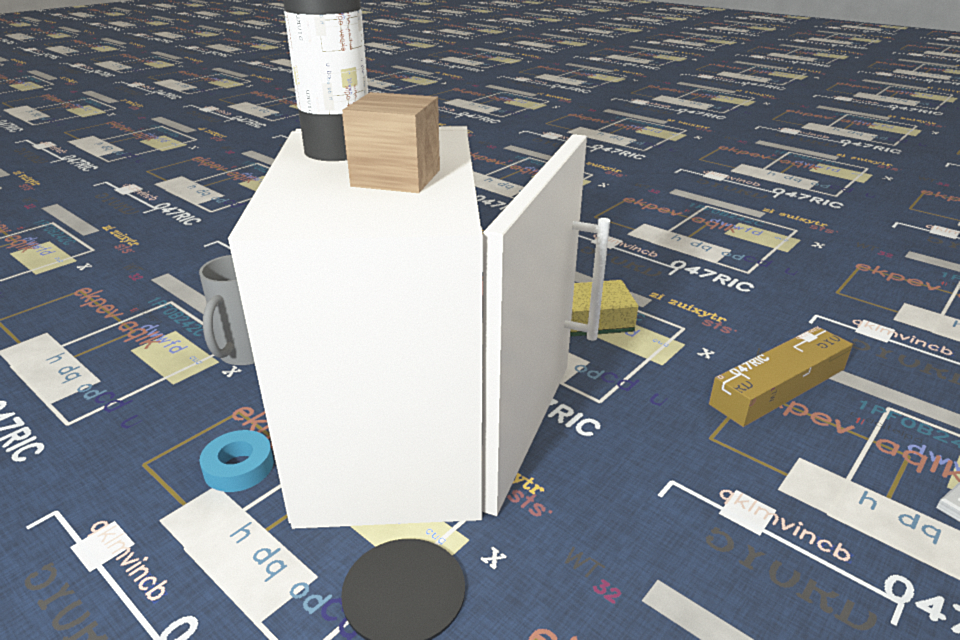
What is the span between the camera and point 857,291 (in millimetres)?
946

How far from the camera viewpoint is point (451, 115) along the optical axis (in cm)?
169.4

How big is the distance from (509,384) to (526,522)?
0.441 feet

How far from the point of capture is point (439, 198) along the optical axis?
1.676ft

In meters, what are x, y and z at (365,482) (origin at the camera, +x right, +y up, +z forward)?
(-0.095, -0.135, 0.568)

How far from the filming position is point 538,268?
56.8 cm

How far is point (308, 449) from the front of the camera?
21.46 inches

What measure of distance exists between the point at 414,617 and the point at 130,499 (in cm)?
29.4

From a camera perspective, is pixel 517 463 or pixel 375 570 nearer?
pixel 375 570

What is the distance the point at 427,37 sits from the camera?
2.612 metres

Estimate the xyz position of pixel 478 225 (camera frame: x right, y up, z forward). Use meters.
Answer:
(-0.001, 0.065, 0.469)

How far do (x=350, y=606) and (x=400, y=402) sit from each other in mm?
160

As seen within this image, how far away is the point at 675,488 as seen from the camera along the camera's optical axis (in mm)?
632

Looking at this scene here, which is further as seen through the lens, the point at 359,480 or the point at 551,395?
the point at 551,395

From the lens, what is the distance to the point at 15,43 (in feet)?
8.194

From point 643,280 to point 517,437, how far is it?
17.27 inches

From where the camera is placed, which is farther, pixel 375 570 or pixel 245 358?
pixel 245 358
